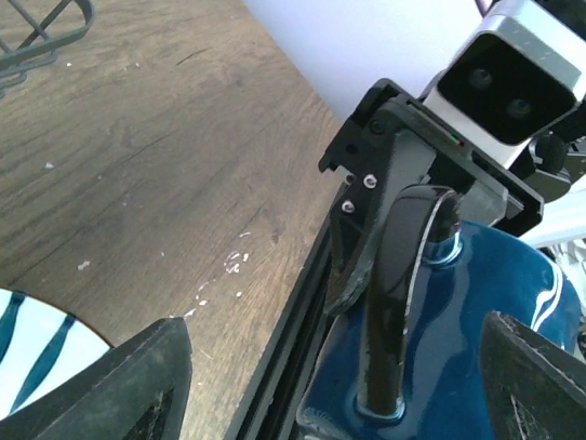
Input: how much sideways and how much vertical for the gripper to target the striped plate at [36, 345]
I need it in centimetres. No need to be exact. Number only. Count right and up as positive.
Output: -15, -9
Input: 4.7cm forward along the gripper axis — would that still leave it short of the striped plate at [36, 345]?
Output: Yes.
